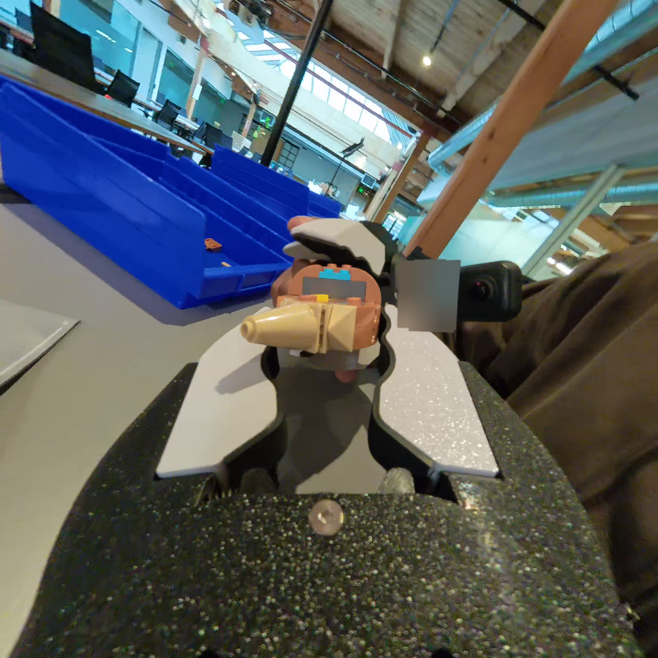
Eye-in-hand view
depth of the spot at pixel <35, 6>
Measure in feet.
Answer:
Close to 5.8 ft.
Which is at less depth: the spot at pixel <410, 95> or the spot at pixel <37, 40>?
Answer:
That would be the spot at pixel <37, 40>.
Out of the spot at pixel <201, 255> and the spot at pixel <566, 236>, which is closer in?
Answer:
That's the spot at pixel <201, 255>.
